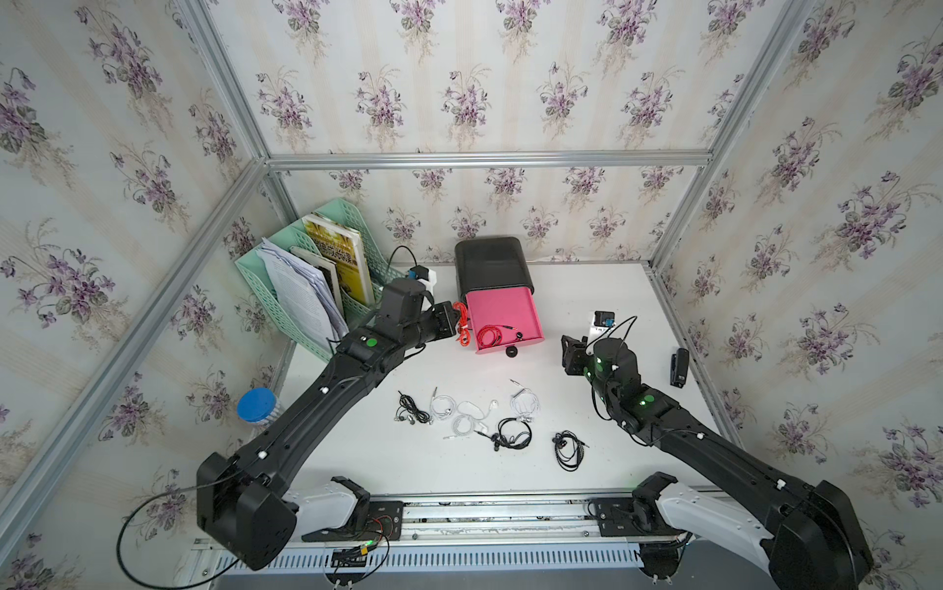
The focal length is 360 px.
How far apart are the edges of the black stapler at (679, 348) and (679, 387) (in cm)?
10.4
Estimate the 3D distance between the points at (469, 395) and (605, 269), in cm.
65.9
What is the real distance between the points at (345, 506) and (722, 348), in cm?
99.0
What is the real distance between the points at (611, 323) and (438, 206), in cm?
65.3
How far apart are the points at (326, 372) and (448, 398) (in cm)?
47.0
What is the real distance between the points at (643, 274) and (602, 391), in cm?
70.5
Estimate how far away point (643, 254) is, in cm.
126.0
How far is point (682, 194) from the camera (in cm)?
106.2
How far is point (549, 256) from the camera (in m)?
1.26
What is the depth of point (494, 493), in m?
0.80
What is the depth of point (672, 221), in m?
1.14
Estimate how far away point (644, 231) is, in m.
1.19
